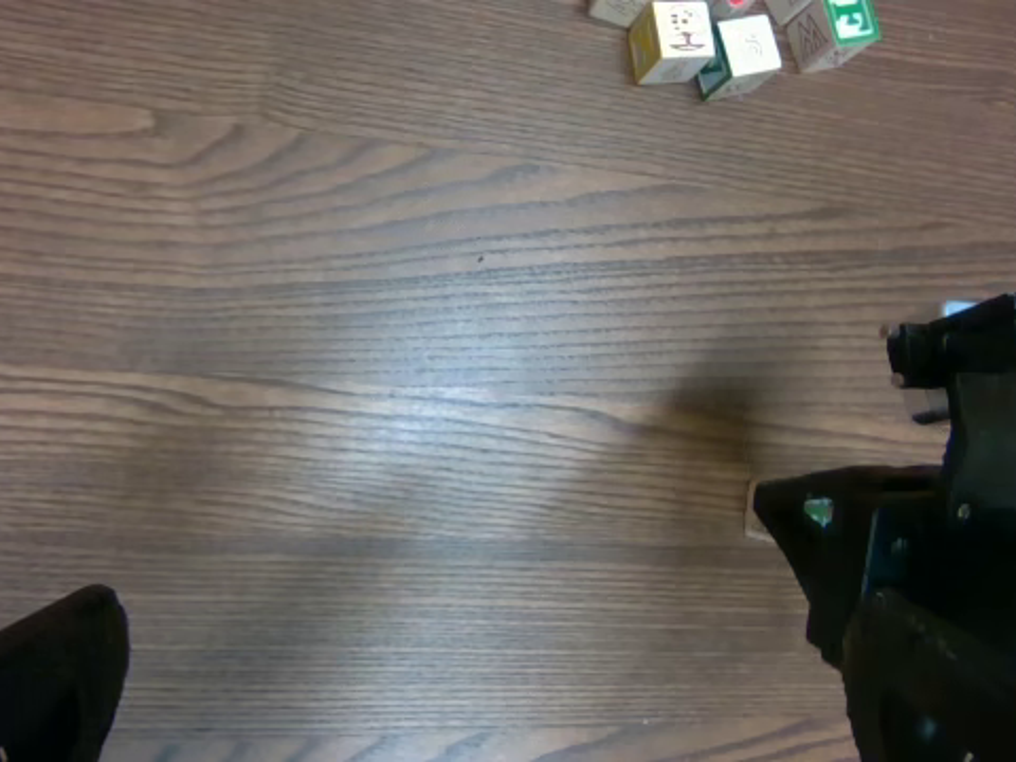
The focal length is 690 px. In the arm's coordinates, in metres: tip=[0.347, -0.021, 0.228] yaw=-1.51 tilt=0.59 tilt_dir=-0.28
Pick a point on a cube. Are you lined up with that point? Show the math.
Cube: at (832, 32)
Going straight down, the gripper lands at: (362, 498)
Gap right in the picture ≈ 0.240 m
Gap up in the picture ≈ 0.246 m
Picture right, in the arm's axes = (cos(yaw), sin(yaw)) = (cos(-1.51), sin(-1.51)) = (0.061, -0.998)
Picture up, in the arm's axes = (-sin(yaw), cos(yaw)) = (0.998, 0.061)
Move = gap right · picture right + gap up · picture up = 0.240 · (0.061, -0.998) + 0.246 · (0.998, 0.061) = (0.260, -0.225) m
Target = tip + move = (0.347, -0.021) + (0.260, -0.225) = (0.607, -0.246) m
Distance to move = √(0.260² + (-0.225)²) = 0.344 m
Lined up (within 0.02 m)? 0.344 ≥ 0.02, so no
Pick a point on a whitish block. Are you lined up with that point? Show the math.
Whitish block: at (672, 43)
Going straight down, the gripper lands at: (362, 498)
Gap right in the picture ≈ 0.146 m
Gap up in the picture ≈ 0.227 m
Picture right, in the arm's axes = (cos(yaw), sin(yaw)) = (cos(-1.51), sin(-1.51)) = (0.061, -0.998)
Picture up, in the arm's axes = (-sin(yaw), cos(yaw)) = (0.998, 0.061)
Move = gap right · picture right + gap up · picture up = 0.146 · (0.061, -0.998) + 0.227 · (0.998, 0.061) = (0.235, -0.132) m
Target = tip + move = (0.347, -0.021) + (0.235, -0.132) = (0.582, -0.153) m
Distance to move = √(0.235² + (-0.132)²) = 0.270 m
Lined up (within 0.02 m)? 0.270 ≥ 0.02, so no
